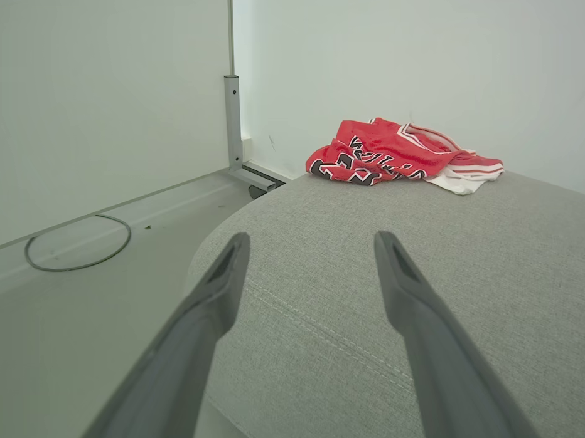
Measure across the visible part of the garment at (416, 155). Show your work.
True span ≈ 27.9 cm
Edge pixels: (323, 147), (501, 163)
Span in pixels = sqrt((501 - 323)^2 + (163 - 147)^2) = 179 px
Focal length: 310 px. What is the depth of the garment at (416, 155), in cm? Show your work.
Depth = focal length * true span / span in pixels = 310 * 27.9 / 179 = 48.3 cm
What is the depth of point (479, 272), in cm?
29.4
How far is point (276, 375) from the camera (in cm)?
26.6
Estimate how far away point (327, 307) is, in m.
0.27
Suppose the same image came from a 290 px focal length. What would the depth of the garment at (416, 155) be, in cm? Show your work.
Depth = focal length * true span / span in pixels = 290 * 27.9 / 179 = 45.2 cm
